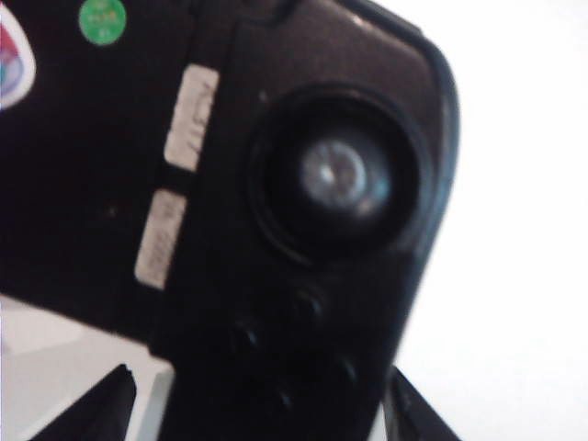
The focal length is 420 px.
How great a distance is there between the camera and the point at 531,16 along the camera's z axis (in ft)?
0.327

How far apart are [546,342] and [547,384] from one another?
0.013 meters

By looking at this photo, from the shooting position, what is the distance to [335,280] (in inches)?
2.95

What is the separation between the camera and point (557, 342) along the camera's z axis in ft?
0.371

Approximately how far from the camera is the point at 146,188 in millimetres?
89

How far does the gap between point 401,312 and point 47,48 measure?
90 millimetres

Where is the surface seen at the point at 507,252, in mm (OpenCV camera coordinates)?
(55, 9, 111)

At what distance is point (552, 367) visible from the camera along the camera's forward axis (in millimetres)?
115

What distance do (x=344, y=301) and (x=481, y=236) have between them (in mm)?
55

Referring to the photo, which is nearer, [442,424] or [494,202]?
[442,424]

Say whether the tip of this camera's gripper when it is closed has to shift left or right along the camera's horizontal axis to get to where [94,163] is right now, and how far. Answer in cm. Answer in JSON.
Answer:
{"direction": "left", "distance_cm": 3.6}

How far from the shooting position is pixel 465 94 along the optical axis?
10.6 centimetres

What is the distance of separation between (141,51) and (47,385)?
0.121 meters

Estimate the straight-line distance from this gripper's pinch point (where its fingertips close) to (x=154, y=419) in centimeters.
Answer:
6.6

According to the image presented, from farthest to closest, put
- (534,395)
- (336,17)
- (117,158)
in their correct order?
1. (534,395)
2. (117,158)
3. (336,17)

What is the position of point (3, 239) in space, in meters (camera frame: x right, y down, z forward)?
(-0.069, 0.005, 0.098)

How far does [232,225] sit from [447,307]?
7.0 cm

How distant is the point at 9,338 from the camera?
5.57 inches

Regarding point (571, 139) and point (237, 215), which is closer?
point (237, 215)

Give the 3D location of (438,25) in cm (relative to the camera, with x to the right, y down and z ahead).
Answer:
(3.4, -4.8, 10.3)

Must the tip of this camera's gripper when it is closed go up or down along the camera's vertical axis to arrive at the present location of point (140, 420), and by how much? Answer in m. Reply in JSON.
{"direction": "down", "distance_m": 0.030}

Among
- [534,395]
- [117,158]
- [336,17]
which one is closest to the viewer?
[336,17]

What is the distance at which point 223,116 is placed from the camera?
74mm

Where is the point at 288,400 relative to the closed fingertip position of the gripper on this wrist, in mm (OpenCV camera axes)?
(7, -3, -17)

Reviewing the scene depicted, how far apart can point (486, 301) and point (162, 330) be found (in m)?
0.084

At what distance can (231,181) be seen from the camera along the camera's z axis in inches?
2.96

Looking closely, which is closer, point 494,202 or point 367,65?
point 367,65
